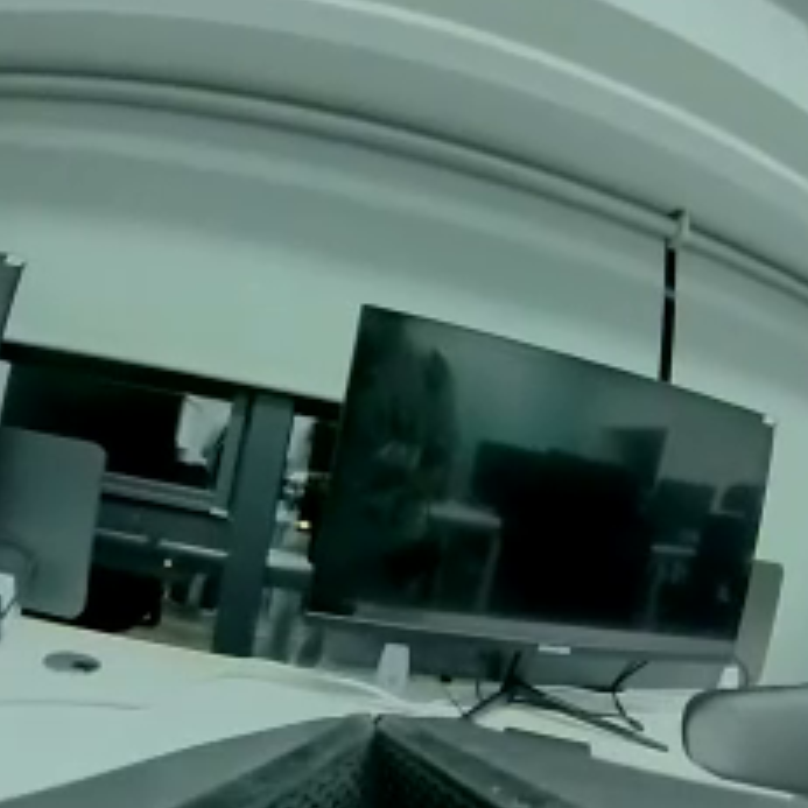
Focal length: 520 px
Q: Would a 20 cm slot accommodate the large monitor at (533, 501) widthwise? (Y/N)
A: N
